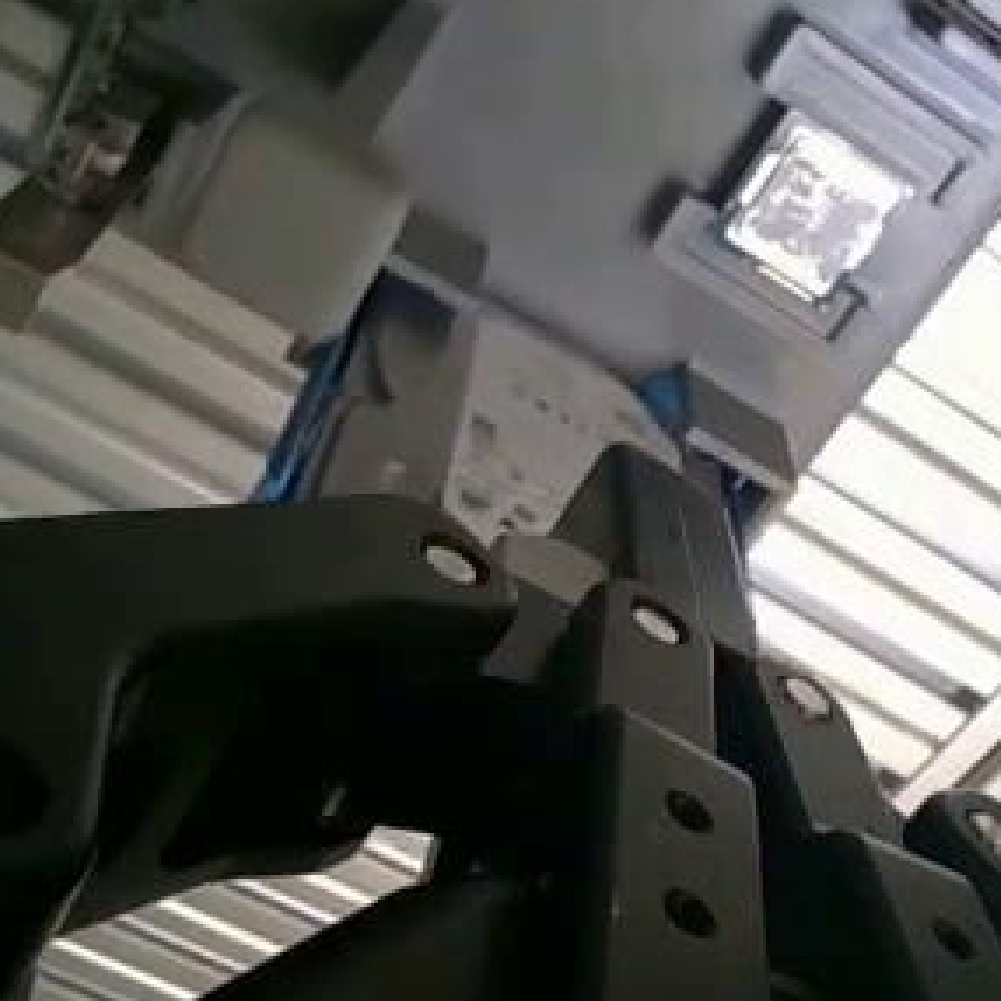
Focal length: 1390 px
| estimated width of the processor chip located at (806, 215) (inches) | 1.4 |
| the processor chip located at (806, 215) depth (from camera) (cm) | 33.6 |
